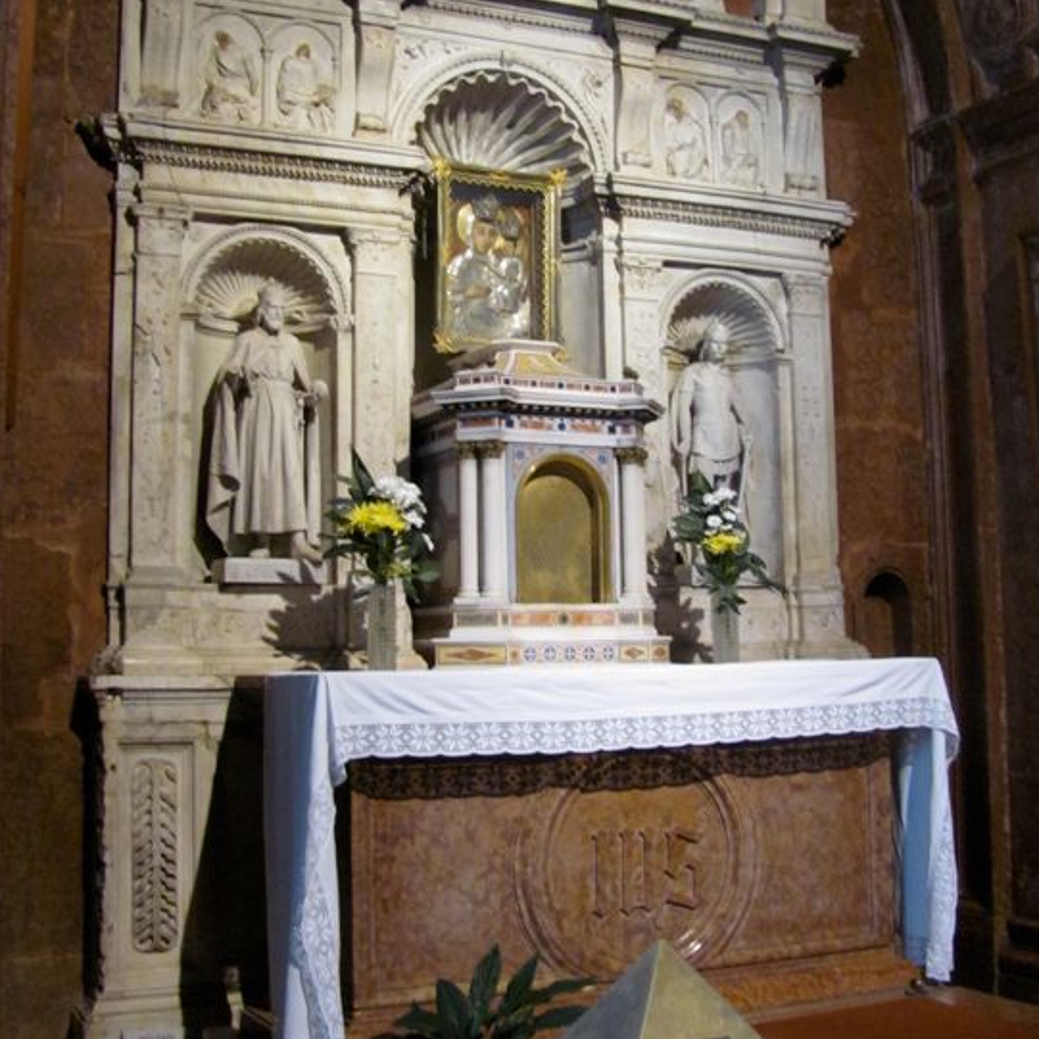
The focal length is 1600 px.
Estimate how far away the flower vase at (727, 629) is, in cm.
721.5
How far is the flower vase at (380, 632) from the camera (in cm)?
641.4
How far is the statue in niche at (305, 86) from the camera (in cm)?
731.1
